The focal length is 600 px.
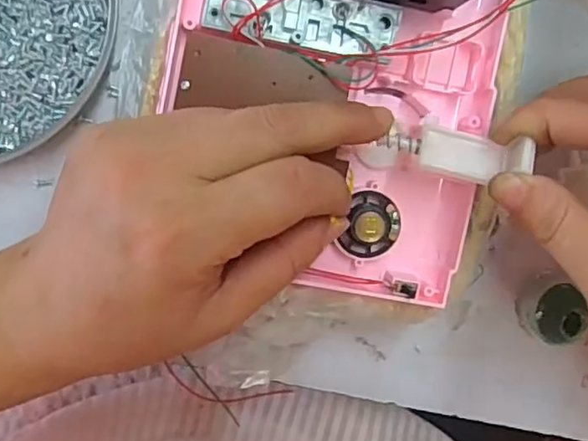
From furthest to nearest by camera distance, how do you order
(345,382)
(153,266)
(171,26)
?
(345,382), (171,26), (153,266)

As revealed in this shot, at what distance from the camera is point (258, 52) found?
23.5 centimetres

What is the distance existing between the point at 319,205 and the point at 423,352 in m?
0.140

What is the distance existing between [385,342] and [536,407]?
0.091 m

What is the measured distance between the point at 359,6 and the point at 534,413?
0.228m

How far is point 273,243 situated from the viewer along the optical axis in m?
0.216

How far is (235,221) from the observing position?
18.4cm

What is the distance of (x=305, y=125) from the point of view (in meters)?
0.196

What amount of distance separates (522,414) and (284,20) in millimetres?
233

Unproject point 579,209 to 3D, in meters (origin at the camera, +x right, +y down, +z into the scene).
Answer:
(0.098, -0.004, 0.200)

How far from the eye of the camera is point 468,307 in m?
0.301

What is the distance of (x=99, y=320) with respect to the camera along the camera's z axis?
19.5 centimetres

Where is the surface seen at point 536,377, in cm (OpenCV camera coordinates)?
(12.6, 8.0, 30.9)

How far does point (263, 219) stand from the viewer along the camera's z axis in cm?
18.7

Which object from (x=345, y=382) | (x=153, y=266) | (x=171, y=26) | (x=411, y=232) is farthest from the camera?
(x=345, y=382)

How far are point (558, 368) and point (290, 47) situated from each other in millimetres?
215

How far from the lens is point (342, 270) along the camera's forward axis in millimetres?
260

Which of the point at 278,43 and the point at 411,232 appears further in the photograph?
the point at 411,232

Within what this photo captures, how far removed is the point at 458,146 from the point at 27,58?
18.2 cm

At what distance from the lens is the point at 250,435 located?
13.55 inches

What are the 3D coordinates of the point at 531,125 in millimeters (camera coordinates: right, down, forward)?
(85, -34, 206)

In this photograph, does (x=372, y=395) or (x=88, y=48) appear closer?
(x=88, y=48)
